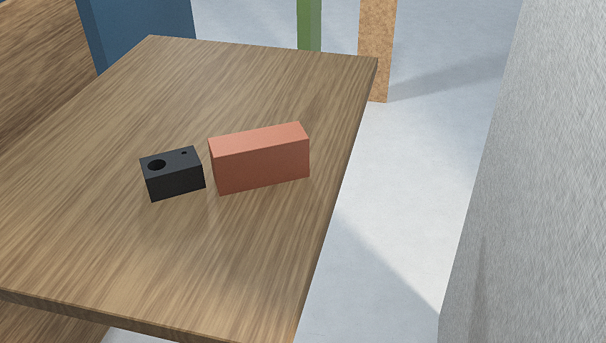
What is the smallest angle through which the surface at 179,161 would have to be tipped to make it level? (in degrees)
Roughly 0 deg
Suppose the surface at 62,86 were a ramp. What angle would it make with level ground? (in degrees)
Roughly 90 deg
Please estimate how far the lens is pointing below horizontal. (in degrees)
Roughly 39 deg
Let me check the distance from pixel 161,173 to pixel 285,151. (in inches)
Roughly 7.1 inches
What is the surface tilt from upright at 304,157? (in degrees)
Roughly 0 deg
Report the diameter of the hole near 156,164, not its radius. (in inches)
Roughly 1.1 inches
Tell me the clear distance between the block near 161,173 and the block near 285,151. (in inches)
Roughly 0.6 inches
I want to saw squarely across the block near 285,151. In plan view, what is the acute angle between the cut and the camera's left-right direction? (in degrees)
Roughly 72 deg
